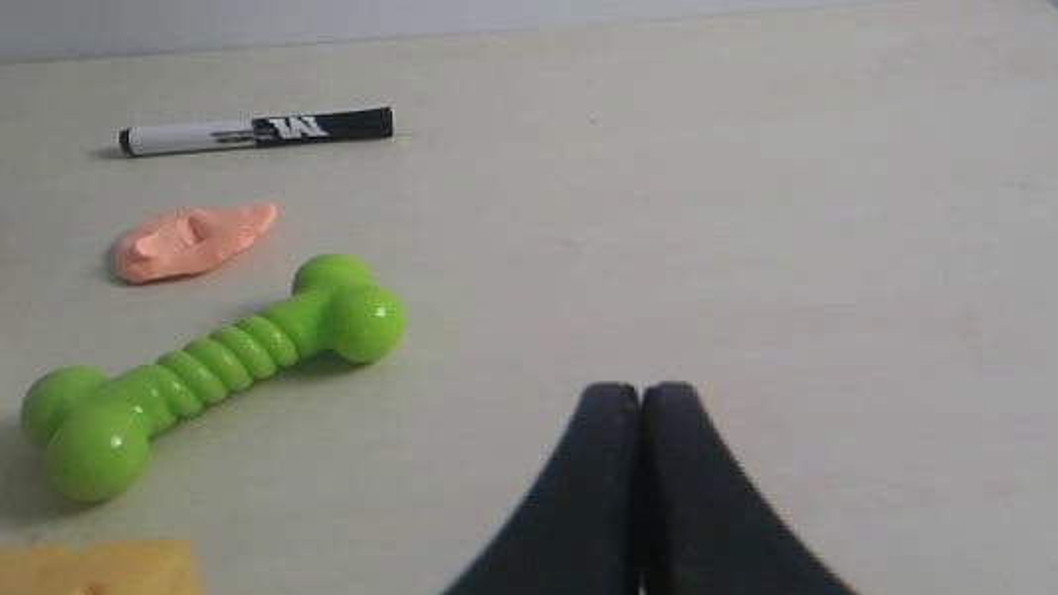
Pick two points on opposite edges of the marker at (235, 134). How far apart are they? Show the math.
True size ~ 14.8 cm
Edge pixels: (119, 143), (394, 122)
Size in the image = sqrt((394 - 119)**2 + (143 - 122)**2) = 276 px
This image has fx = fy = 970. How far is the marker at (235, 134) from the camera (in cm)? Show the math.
Depth = focal length * true size / size in the image = 970 * 14.8 / 276 = 52.0 cm
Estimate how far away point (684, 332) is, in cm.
41.6
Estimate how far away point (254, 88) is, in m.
0.623
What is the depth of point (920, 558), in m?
0.318
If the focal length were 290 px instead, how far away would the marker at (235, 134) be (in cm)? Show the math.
Depth = focal length * true size / size in the image = 290 * 14.8 / 276 = 15.6 cm
